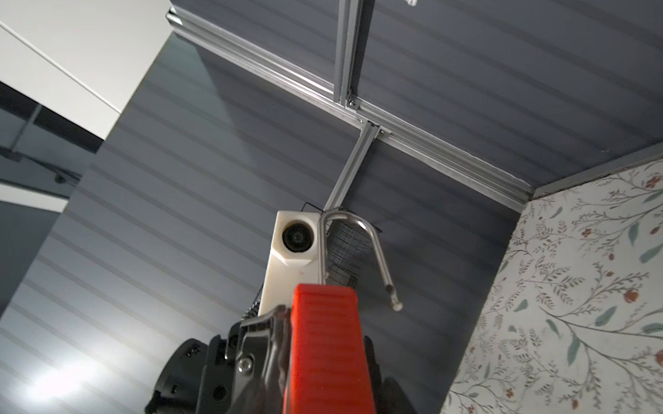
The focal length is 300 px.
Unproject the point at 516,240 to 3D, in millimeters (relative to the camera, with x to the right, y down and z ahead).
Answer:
(373, 64, 616)

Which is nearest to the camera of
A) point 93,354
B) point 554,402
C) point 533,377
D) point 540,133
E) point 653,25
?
point 653,25

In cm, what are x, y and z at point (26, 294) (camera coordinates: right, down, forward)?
(-68.7, 18.5, 64.4)

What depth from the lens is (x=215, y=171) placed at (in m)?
0.708

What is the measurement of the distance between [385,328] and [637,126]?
519mm

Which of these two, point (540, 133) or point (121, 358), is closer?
point (540, 133)

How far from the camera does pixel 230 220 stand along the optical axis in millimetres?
689

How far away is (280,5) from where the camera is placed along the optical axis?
0.575 meters

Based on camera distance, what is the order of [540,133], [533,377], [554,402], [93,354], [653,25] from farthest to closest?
1. [93,354]
2. [540,133]
3. [533,377]
4. [554,402]
5. [653,25]

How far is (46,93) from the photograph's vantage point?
62.37 inches

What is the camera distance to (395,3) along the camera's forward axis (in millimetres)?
454

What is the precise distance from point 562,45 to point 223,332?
735 millimetres

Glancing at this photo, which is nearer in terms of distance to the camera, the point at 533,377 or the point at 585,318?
the point at 585,318

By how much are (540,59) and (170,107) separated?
0.743 meters

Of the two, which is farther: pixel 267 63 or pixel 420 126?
pixel 267 63

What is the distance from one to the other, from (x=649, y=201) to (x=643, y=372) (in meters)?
0.199

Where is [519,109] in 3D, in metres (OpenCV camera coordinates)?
(0.308, -0.149, 0.512)

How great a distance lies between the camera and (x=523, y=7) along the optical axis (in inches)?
14.74

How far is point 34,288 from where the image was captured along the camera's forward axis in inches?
25.46

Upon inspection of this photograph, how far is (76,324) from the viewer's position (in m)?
0.637

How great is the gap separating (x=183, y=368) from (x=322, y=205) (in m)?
0.509

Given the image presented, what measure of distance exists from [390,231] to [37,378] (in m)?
0.834

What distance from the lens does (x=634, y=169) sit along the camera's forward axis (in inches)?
16.94
